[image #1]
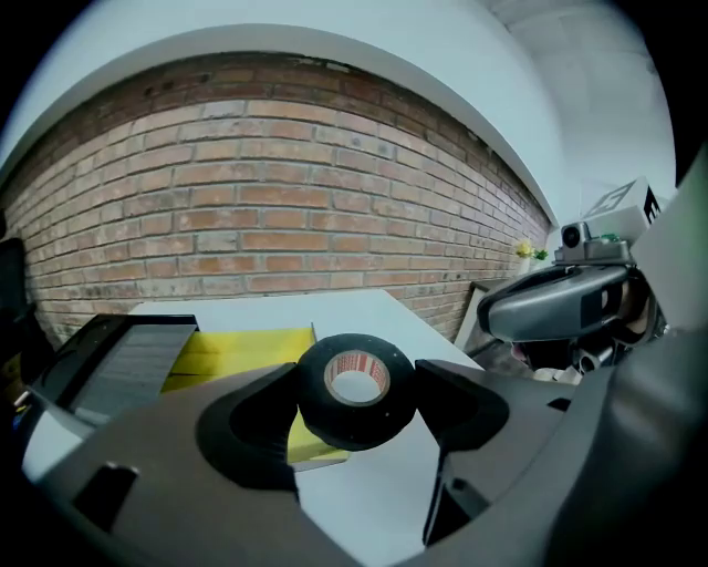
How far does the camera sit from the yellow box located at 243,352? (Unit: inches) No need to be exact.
9 inches.
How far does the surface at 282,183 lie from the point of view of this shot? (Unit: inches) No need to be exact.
14 inches.
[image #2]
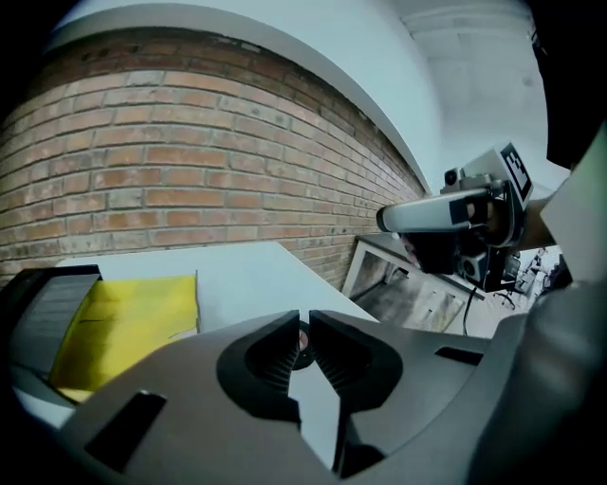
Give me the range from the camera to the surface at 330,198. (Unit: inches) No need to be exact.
26 inches.
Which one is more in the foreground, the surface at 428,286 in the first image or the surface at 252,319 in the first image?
The surface at 252,319 in the first image.
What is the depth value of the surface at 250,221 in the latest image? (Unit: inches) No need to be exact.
19 inches.
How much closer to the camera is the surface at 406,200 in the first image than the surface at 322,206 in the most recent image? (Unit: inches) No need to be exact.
6 inches.
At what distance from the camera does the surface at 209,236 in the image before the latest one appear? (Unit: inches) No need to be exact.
13 inches.
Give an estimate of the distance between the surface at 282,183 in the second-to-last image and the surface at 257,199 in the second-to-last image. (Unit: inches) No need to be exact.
3 inches.
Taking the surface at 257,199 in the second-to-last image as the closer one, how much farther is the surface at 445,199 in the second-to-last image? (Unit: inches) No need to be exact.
8 inches.
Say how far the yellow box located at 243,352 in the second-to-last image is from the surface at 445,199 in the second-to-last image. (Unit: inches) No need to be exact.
30 inches.
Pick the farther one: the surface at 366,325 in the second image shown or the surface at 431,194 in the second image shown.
The surface at 431,194 in the second image shown.
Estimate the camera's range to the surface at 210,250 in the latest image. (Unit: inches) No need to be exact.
16 inches.
